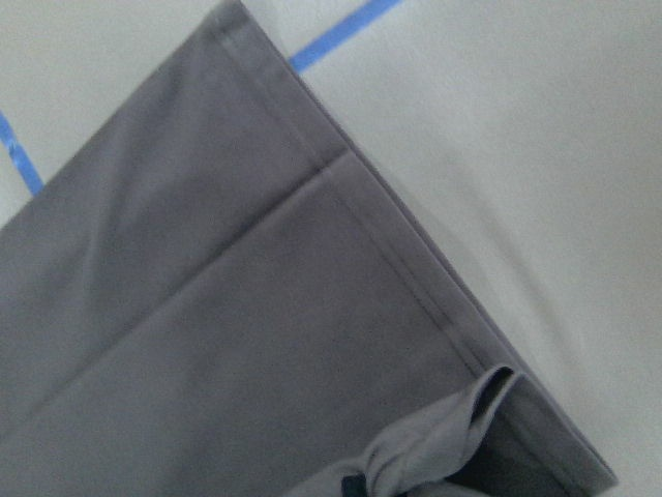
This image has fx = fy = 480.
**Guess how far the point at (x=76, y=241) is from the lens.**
around 28.0 centimetres

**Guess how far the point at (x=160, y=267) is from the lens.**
around 27.1 centimetres

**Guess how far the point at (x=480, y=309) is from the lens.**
around 24.1 centimetres

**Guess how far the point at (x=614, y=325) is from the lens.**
around 23.3 centimetres

